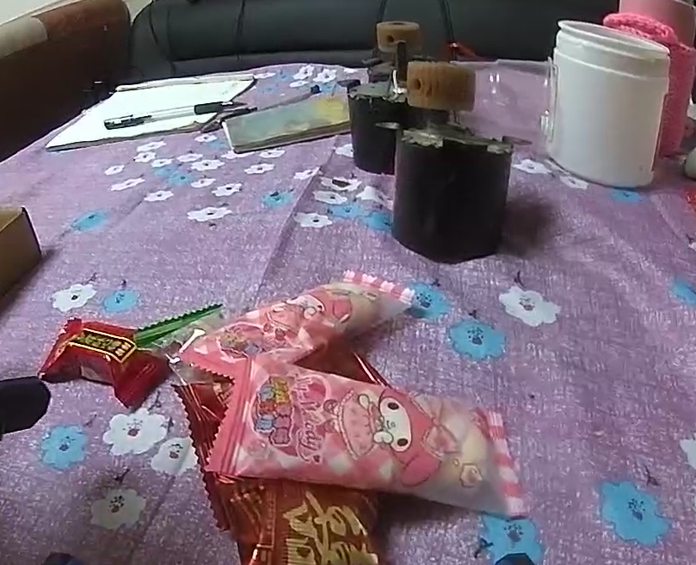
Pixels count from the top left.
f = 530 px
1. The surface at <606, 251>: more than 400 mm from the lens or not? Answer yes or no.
no
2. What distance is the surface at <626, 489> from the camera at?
The surface at <626, 489> is at a depth of 152 mm.
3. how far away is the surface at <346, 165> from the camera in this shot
Seen from the camera, the surface at <346, 165> lies at a depth of 371 mm.
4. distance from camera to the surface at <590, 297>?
The surface at <590, 297> appears at a camera distance of 232 mm.
